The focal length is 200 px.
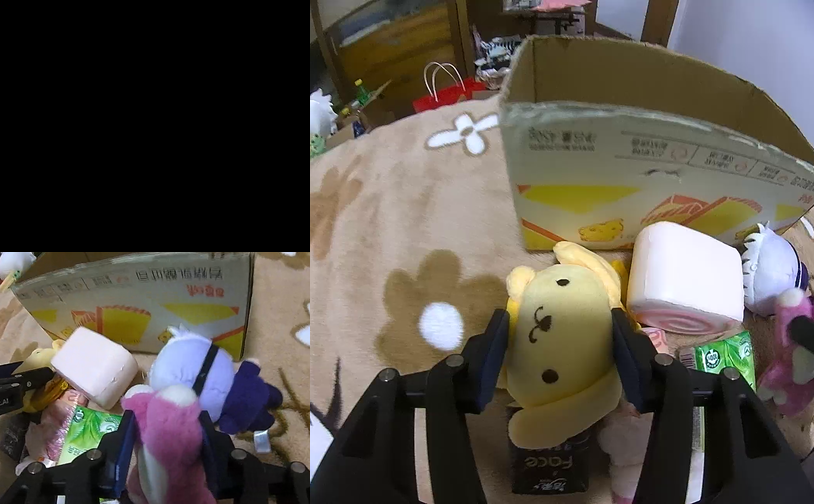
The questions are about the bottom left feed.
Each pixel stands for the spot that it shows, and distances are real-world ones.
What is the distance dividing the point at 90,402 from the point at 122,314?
3.88 inches

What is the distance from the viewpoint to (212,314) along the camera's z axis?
0.450 feet

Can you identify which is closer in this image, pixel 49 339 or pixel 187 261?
pixel 187 261

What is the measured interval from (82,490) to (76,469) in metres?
0.012

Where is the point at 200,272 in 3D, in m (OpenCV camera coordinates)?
(0.027, -0.063, 0.107)

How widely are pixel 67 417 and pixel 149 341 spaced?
0.112 m

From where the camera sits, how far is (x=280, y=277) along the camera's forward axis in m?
0.212

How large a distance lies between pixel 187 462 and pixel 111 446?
38 millimetres

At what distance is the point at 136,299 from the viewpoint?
5.62 inches

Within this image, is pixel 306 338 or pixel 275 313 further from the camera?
pixel 275 313

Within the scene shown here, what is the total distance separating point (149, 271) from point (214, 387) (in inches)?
3.49

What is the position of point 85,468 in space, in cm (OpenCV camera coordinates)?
(-2.7, 3.6, 7.1)

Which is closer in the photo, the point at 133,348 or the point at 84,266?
the point at 84,266

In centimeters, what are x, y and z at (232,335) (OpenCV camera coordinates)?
(6.2, -3.4, 15.1)

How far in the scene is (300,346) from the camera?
163 mm

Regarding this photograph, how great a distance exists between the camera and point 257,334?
0.186 m

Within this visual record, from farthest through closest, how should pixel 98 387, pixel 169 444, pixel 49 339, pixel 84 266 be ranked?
1. pixel 49 339
2. pixel 98 387
3. pixel 84 266
4. pixel 169 444

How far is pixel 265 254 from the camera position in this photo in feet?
0.789

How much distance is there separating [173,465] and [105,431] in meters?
0.078

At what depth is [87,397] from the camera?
17.3 cm

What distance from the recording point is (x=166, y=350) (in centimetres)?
15.1

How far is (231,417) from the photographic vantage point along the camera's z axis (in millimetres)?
137

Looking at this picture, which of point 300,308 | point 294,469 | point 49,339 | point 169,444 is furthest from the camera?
point 49,339
